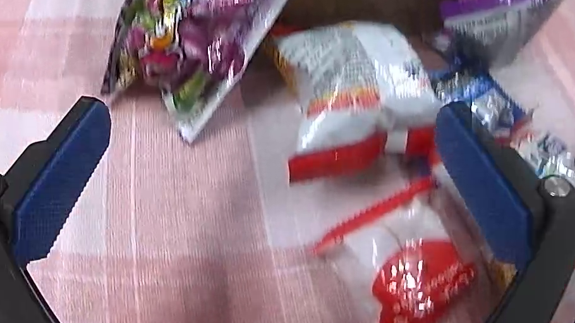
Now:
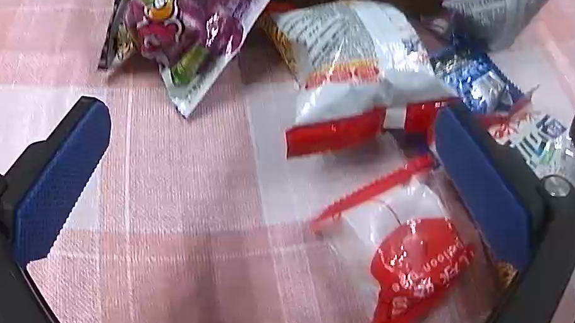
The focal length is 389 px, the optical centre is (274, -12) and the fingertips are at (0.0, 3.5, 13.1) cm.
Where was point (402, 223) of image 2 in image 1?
[403, 244]
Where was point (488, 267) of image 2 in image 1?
[488, 282]
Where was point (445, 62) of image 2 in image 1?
[446, 82]
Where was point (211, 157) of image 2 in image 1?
[214, 182]
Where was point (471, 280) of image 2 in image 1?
[471, 298]
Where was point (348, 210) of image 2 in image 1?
[350, 233]
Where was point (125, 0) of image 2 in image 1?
[126, 26]
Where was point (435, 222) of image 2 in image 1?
[436, 243]
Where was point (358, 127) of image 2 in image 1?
[360, 153]
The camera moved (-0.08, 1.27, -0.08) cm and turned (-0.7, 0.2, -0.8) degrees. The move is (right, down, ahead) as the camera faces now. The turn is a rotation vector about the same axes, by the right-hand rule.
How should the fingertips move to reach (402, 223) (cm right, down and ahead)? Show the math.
In image 1: (403, 244)
Lens distortion: too large to triangulate
Depth ≈ 14.9 cm
Right of the camera ≈ 6.0 cm
Down from the camera ≈ 10.9 cm
From the fingertips = (right, down, depth) − fingertips = (6.0, 10.9, 14.9) − (0.0, 3.5, 13.1) = (6.0, 7.4, 1.8) cm
Is that point where the fingertips would close? no
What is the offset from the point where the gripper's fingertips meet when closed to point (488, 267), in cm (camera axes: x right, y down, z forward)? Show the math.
In image 1: (488, 282)
Lens distortion: too large to triangulate
Depth ≈ 15.9 cm
Right of the camera ≈ 12.7 cm
Down from the camera ≈ 16.6 cm
From the fingertips = (right, down, depth) − fingertips = (12.7, 16.6, 15.9) − (0.0, 3.5, 13.1) = (12.7, 13.1, 2.8) cm
Is that point where the fingertips would close? no
